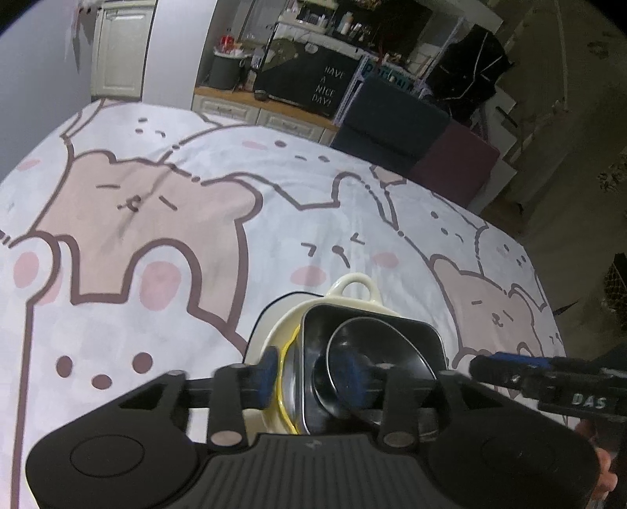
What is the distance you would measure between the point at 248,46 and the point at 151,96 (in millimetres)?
799

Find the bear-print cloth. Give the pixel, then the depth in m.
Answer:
(157,219), 0.318 m

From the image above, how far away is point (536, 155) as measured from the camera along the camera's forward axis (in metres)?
2.066

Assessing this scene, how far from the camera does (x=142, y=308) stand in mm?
255

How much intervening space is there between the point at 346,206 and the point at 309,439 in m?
0.437

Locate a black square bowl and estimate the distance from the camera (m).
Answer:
[393,321], 0.234 m

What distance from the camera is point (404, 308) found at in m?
0.384

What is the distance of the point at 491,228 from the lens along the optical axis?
67.7cm

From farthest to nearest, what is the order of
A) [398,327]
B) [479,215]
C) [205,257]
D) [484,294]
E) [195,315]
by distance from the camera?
[479,215] → [484,294] → [205,257] → [195,315] → [398,327]

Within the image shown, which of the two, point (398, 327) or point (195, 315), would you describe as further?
point (195, 315)

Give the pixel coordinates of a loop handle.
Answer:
(351, 288)

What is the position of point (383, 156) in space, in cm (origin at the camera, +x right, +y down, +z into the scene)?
(31.1, -56.5, 116.2)

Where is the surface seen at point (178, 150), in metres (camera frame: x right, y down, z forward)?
(-0.215, -0.220, 0.402)

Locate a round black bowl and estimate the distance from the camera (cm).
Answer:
(376, 352), 22.4 cm

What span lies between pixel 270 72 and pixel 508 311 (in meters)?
1.990

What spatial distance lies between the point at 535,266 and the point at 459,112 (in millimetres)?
1758

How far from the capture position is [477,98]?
147.6cm

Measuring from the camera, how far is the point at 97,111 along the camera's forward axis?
391 millimetres

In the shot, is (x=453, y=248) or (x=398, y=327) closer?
(x=398, y=327)

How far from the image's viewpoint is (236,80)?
164.2 centimetres

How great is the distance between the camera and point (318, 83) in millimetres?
1651
